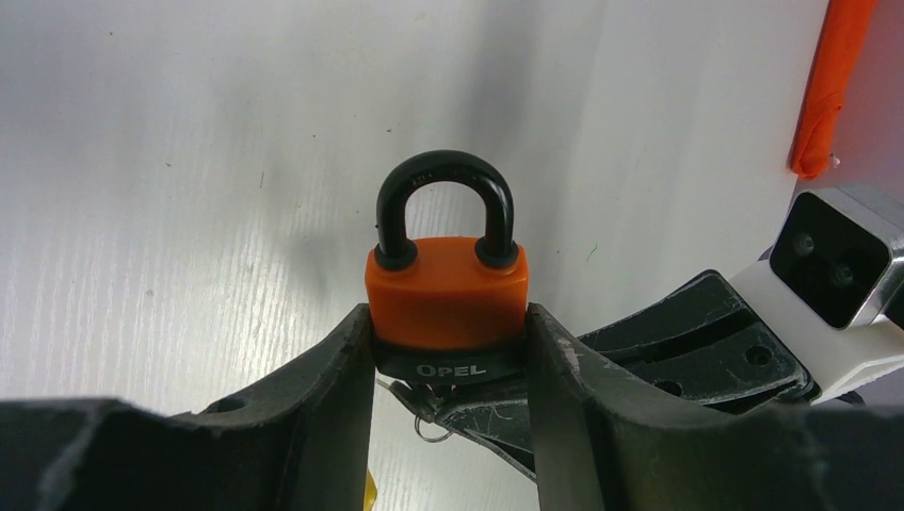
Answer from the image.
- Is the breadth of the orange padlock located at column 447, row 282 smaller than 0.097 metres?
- Yes
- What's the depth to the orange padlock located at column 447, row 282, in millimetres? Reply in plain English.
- Seen from the camera, the orange padlock located at column 447, row 282 lies at a depth of 114 millimetres.
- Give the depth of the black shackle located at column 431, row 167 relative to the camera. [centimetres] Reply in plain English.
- Looking through the camera, the black shackle located at column 431, row 167 is about 9.8 centimetres away.
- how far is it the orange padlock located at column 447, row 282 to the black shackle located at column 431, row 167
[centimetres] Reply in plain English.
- Straight-line distance, the orange padlock located at column 447, row 282 to the black shackle located at column 431, row 167: 3.0 centimetres.
